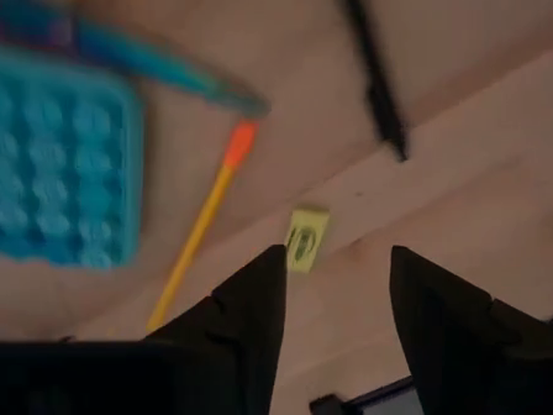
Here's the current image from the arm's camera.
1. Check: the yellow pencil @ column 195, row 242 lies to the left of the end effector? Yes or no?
yes
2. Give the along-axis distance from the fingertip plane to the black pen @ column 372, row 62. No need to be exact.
It's 10 centimetres.
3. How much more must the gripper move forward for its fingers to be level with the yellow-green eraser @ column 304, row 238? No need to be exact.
12 centimetres along the approach axis.
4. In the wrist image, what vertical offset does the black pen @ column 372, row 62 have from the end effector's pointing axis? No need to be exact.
Go 5 centimetres up.
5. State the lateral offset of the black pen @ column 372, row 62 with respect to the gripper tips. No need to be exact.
My estimate is 2 centimetres to the right.
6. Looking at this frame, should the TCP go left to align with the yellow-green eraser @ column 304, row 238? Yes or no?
yes
